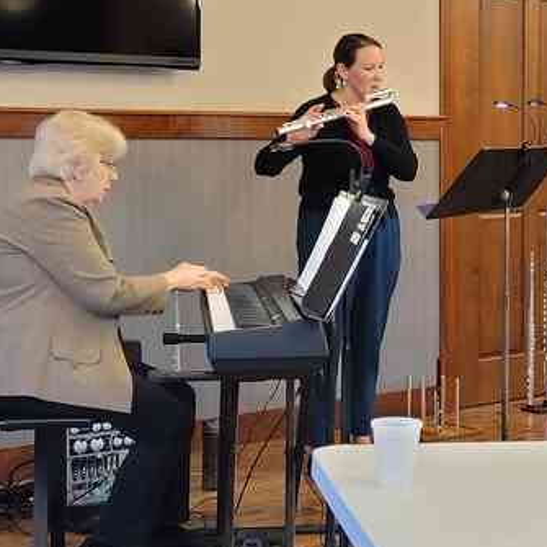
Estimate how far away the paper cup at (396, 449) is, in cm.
146.4
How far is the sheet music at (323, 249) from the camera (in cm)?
257.6
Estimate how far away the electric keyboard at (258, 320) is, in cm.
250.2
